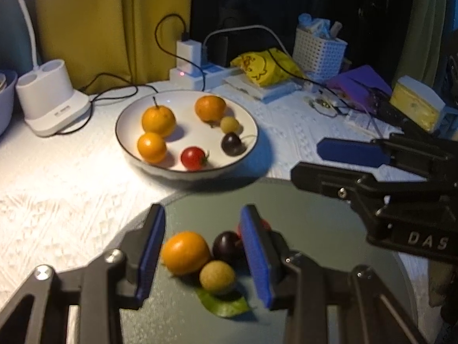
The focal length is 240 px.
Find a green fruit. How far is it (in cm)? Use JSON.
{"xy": [217, 276], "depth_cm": 15.3}
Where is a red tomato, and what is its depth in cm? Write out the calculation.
Position in the image: (193, 157)
Edge pixels: (184, 166), (202, 150)
Apparent span = √((202 - 184)² + (166 - 150)²) = 24 px
Physical span ≈ 2.5 cm
Depth = focal length × physical span / apparent span = 240 × 2.5 / 24 = 25.0 cm
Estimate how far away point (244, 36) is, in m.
0.43
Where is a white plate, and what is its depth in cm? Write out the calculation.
Position in the image: (193, 132)
Edge pixels: (115, 129), (256, 141)
Apparent span = √((256 - 115)² + (141 - 129)²) = 142 px
Physical span ≈ 17.0 cm
Depth = focal length × physical span / apparent span = 240 × 17.0 / 142 = 28.7 cm
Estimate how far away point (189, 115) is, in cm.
34.4
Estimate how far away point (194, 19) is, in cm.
45.0
